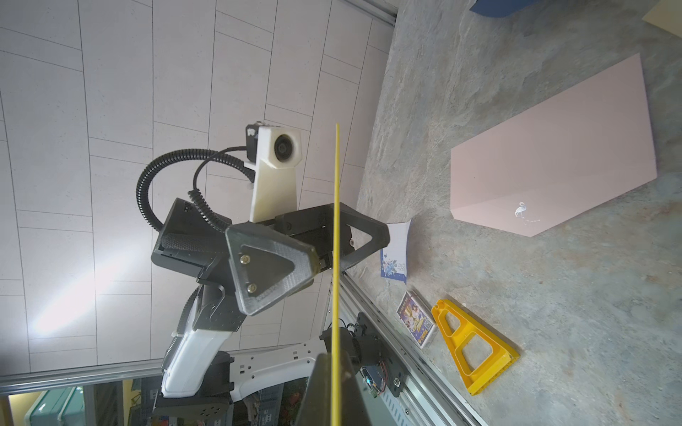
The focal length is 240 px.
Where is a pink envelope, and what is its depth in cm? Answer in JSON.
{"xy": [569, 154], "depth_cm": 29.2}
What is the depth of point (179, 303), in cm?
72.3
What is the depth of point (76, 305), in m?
0.632
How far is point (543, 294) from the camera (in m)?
0.306
